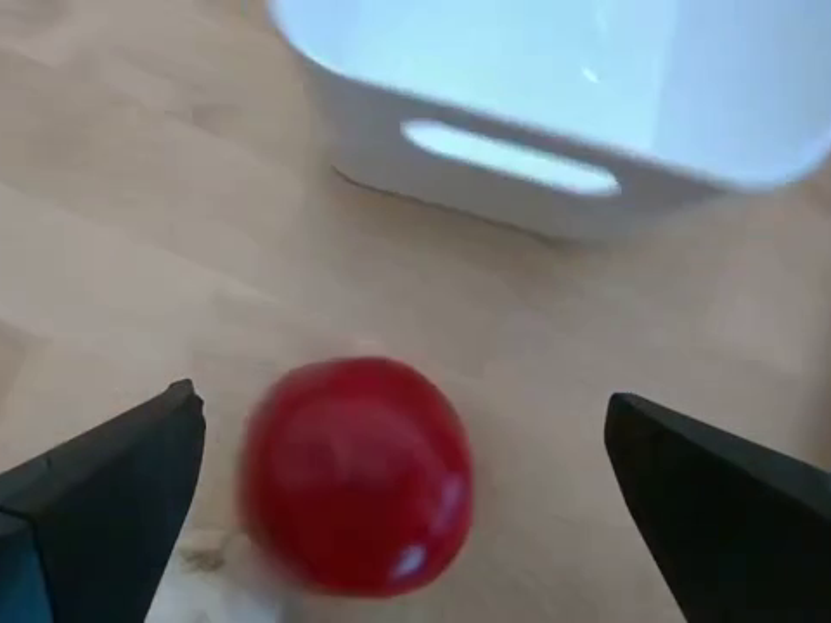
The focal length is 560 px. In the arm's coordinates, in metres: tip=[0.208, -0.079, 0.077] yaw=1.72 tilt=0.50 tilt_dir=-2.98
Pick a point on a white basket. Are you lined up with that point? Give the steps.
White basket: pixel (515, 96)
Spot straight below the gripper: (404, 407)
Offset right in the picture ~ 0.046 m
Offset up in the picture ~ 0.117 m
Picture right, in the arm's axes = (cos(yaw), sin(yaw)) = (cos(1.72), sin(1.72)) = (-0.149, 0.989)
Picture up, in the arm's axes = (-sin(yaw), cos(yaw)) = (-0.989, -0.149)
Move = offset right * picture right + offset up * picture up = 0.046 * (-0.149, 0.989) + 0.117 * (-0.989, -0.149) = (-0.123, 0.028) m
Target = tip + move = (0.208, -0.079) + (-0.123, 0.028) = (0.085, -0.051) m
Distance to move = sqrt((-0.123)**2 + 0.028**2) = 0.126 m
Lined up (within 0.02 m)? 0.126 >= 0.02, so no
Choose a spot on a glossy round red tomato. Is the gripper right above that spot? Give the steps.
Glossy round red tomato: pixel (355, 481)
Spot straight below the gripper: (404, 407)
Offset right in the picture ~ -0.013 m
Offset up in the picture ~ -0.017 m
Picture right, in the arm's axes = (cos(yaw), sin(yaw)) = (cos(1.72), sin(1.72)) = (-0.149, 0.989)
Picture up, in the arm's axes = (-sin(yaw), cos(yaw)) = (-0.989, -0.149)
Move = offset right * picture right + offset up * picture up = -0.013 * (-0.149, 0.989) + (-0.017) * (-0.989, -0.149) = (0.019, -0.010) m
Target = tip + move = (0.208, -0.079) + (0.019, -0.010) = (0.227, -0.089) m
Distance to move = sqrt(0.019**2 + (-0.010)**2) = 0.021 m
Lined up (within 0.02 m)? 0.021 >= 0.02, so no
